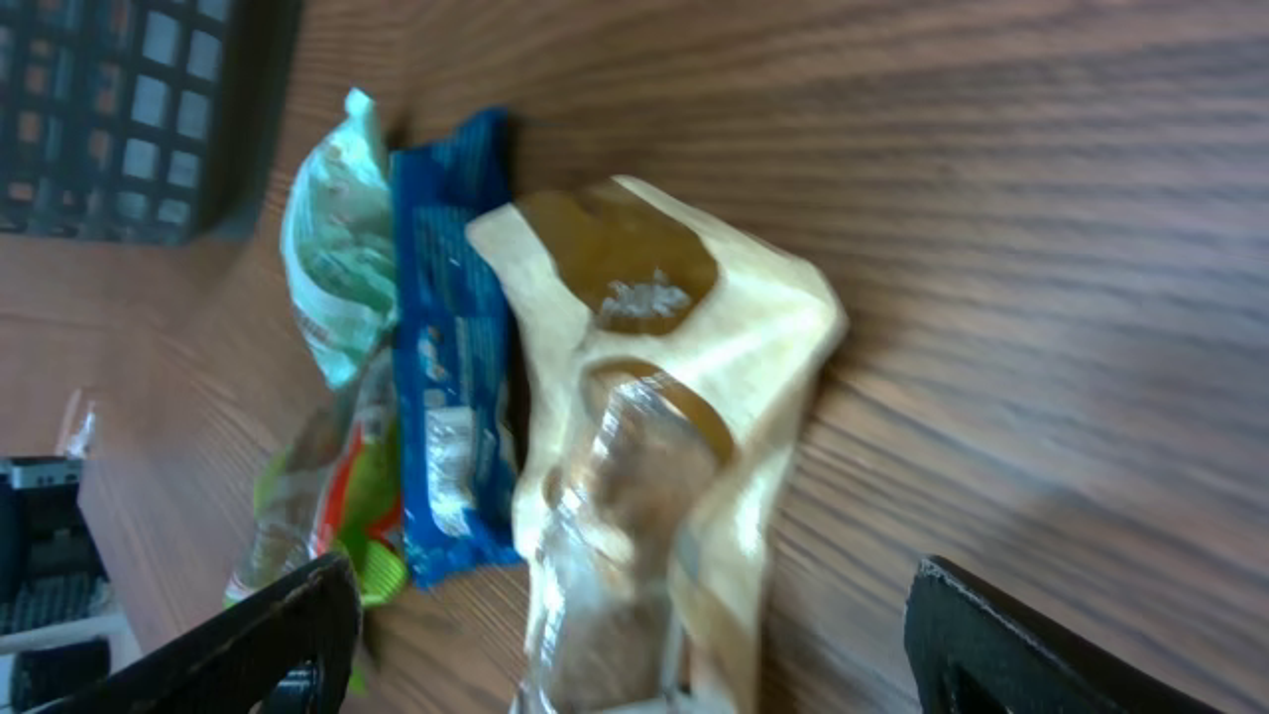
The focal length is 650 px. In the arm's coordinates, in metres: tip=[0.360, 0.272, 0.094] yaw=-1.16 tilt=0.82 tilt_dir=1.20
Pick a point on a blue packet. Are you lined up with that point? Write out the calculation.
Blue packet: at (451, 187)
Where the gripper would land if it went straight down: (858, 513)
Gap right in the picture ~ -0.148 m
Gap up in the picture ~ 0.118 m
Picture right, in the arm's axes = (cos(yaw), sin(yaw)) = (cos(-1.16), sin(-1.16)) = (0.399, -0.917)
Picture up, in the arm's axes = (-sin(yaw), cos(yaw)) = (0.917, 0.399)
Move = gap right * picture right + gap up * picture up = -0.148 * (0.399, -0.917) + 0.118 * (0.917, 0.399) = (0.049, 0.183) m
New position = tip + move = (0.360, 0.272) + (0.049, 0.183) = (0.409, 0.455) m
Distance to move = sqrt(0.049**2 + 0.183**2) = 0.189 m
Lined up (within 0.02 m)? 0.189 >= 0.02, so no
